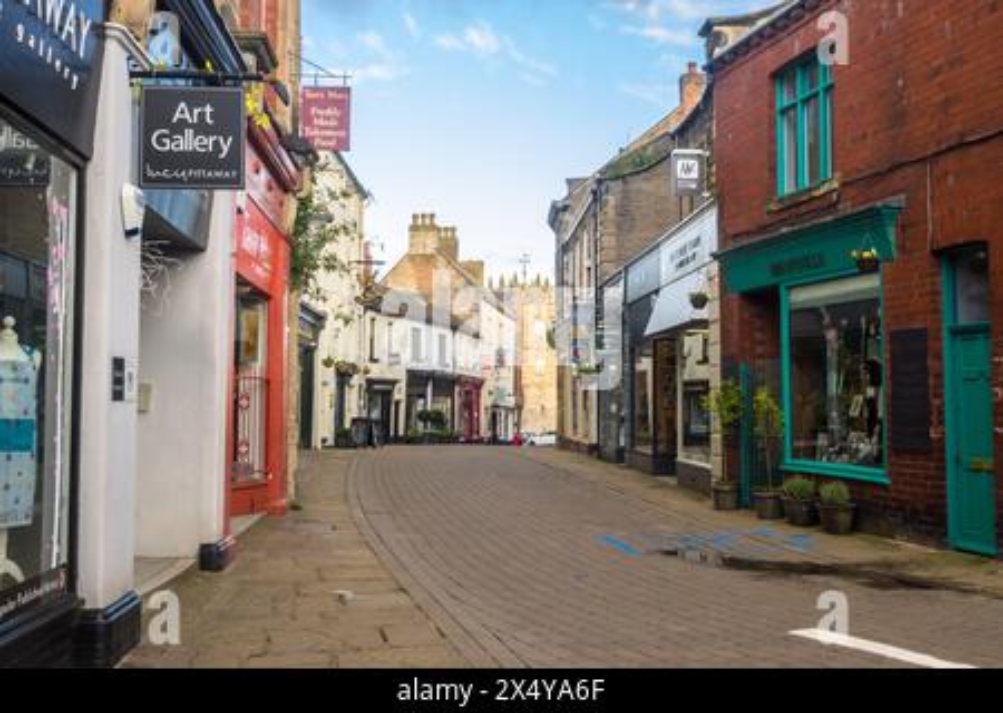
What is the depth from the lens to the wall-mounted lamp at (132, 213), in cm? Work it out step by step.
Opposite edges: (131, 183), (131, 238)
Physical size across the view ≈ 35.3 cm
Size in the image = 238 − 183 = 55 px
Focal length ≈ 1030 px
Distance = focal length × physical size ÷ size in the image = 1030 × 35.3 ÷ 55 = 661.1 cm
